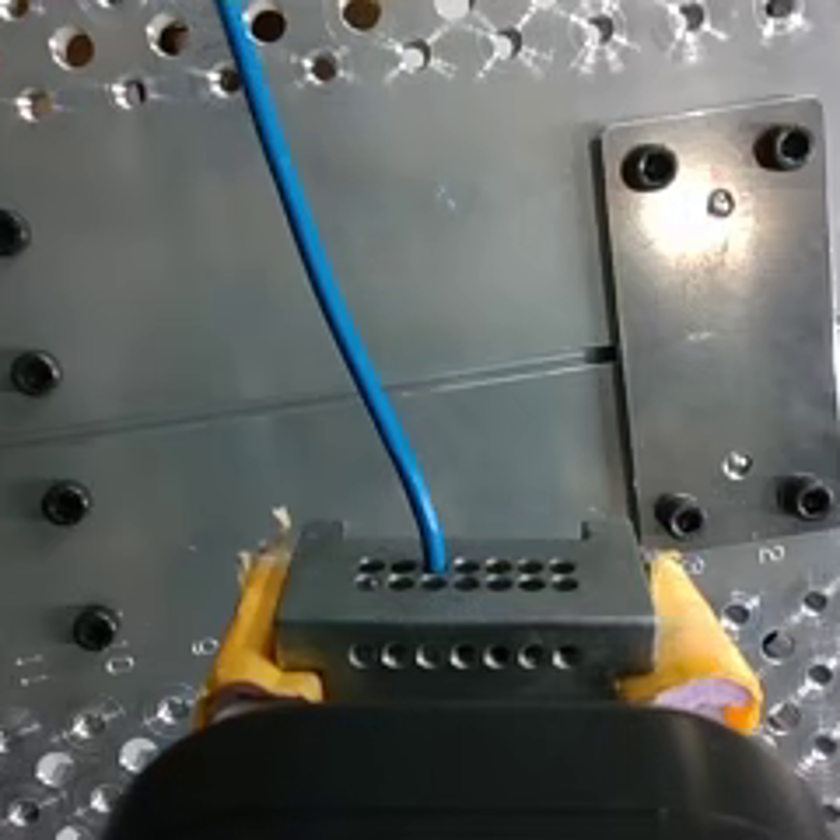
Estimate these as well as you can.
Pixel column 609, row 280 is 0.000 meters above the work surface.
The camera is 0.239 meters above the work surface.
